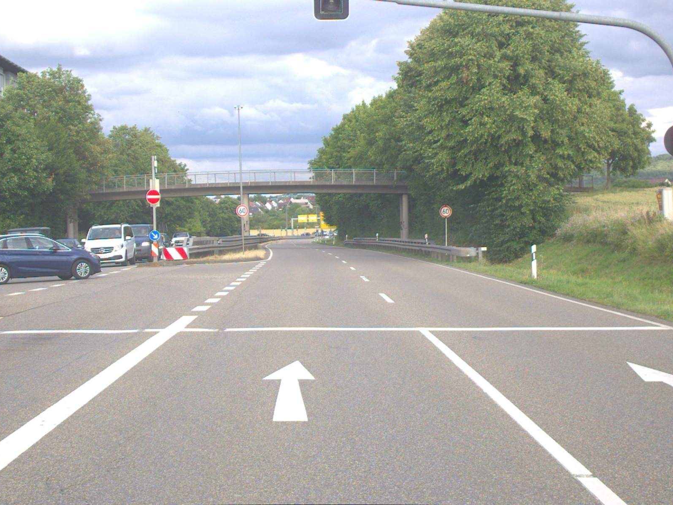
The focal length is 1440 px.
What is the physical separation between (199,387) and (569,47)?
5664 cm

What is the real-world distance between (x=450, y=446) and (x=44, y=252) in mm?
36882

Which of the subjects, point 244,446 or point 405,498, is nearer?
point 405,498

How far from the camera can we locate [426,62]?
69137 millimetres

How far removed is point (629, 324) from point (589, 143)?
41782mm

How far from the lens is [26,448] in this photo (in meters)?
9.77

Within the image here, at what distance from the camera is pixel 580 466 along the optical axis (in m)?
9.12

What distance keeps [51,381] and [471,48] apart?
50364 millimetres

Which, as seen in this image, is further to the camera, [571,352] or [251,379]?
[571,352]

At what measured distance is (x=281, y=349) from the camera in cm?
1740

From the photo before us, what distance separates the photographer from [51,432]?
34.4 ft

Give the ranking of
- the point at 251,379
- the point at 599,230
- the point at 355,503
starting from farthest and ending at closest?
the point at 599,230, the point at 251,379, the point at 355,503

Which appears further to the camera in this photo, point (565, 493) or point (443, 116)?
point (443, 116)

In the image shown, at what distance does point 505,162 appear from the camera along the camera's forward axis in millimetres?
63194

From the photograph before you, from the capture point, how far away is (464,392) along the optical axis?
1301 centimetres

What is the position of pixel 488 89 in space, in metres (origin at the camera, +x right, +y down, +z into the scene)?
(6.65, -7.11, 63.33)

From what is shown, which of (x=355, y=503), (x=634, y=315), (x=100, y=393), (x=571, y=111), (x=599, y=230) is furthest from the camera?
(x=571, y=111)

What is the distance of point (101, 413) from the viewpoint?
37.7ft

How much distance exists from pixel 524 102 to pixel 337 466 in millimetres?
53757

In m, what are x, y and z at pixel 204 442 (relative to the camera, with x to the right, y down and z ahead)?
(-0.91, 1.30, 9.94)

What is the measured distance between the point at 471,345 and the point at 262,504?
1058 cm

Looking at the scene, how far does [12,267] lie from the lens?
147 ft

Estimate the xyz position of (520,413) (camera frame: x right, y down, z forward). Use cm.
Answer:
(148, 128, 1162)
